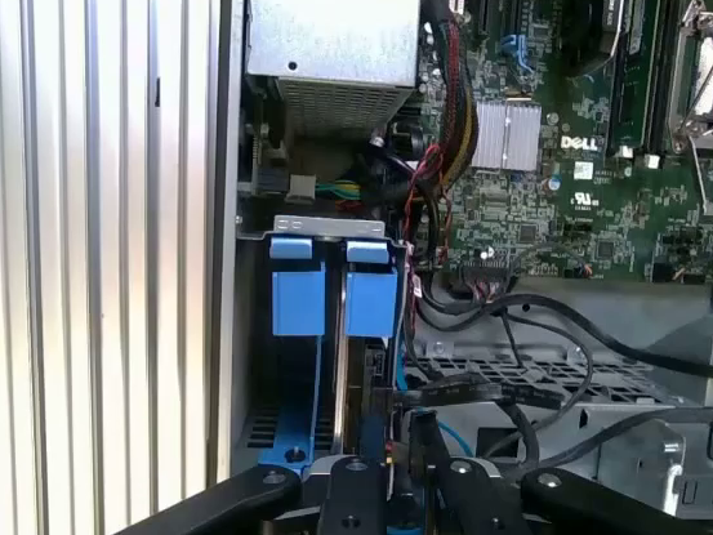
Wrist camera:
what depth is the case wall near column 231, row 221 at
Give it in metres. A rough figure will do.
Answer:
From the viewpoint of this photo, the case wall near column 231, row 221 is 0.19 meters away.
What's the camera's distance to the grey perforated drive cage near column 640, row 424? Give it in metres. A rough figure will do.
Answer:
Measured from the camera, the grey perforated drive cage near column 640, row 424 is 0.25 meters away.
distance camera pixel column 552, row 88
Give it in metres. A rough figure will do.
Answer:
The estimated depth of pixel column 552, row 88 from the camera is 0.34 meters.
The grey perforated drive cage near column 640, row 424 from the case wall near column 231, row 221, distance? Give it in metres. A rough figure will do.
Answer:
The case wall near column 231, row 221 lies at a distance from the grey perforated drive cage near column 640, row 424 of about 0.22 meters.
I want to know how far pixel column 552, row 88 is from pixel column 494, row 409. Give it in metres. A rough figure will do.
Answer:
The distance of pixel column 552, row 88 from pixel column 494, row 409 is about 0.21 meters.
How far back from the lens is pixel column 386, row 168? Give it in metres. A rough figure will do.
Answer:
From where the picture was taken, pixel column 386, row 168 is about 0.29 meters away.
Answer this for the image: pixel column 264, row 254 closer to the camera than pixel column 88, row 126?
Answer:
yes
